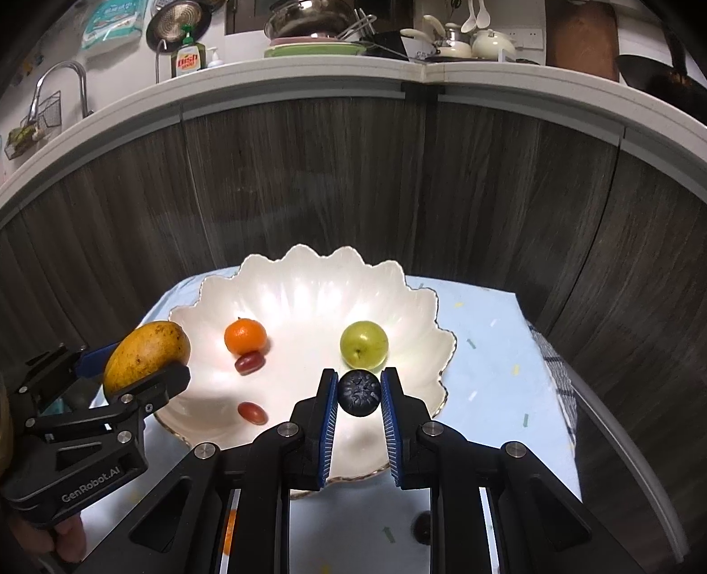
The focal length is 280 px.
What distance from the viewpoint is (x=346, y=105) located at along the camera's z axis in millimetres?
411

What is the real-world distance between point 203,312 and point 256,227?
0.778 feet

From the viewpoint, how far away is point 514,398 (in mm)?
235

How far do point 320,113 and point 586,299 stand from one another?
0.496 m

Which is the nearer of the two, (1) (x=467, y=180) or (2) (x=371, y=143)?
(1) (x=467, y=180)

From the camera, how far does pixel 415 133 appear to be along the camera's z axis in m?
0.491

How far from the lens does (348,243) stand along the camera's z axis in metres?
0.583

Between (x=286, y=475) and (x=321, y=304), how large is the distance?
0.285m

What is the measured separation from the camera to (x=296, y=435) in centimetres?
6.9

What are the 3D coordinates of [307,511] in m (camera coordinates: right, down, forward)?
(-0.038, 0.179, 0.166)

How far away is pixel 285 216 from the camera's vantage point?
0.492 m

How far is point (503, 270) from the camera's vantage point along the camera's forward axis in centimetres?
40.9

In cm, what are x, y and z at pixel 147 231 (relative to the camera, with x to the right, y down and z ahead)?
(-36.1, -10.4, 38.2)

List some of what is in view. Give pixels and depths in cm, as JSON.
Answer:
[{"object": "dark blueberry", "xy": [358, 391], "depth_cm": 10.3}, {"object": "dark grape", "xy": [421, 526], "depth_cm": 14.1}, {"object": "tangerine", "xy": [245, 335], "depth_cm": 26.3}, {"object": "green fruit", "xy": [364, 344], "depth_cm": 25.1}]

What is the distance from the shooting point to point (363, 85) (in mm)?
397

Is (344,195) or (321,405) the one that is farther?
(344,195)

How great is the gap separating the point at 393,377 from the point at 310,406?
35 millimetres

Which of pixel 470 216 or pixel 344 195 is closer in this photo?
pixel 470 216
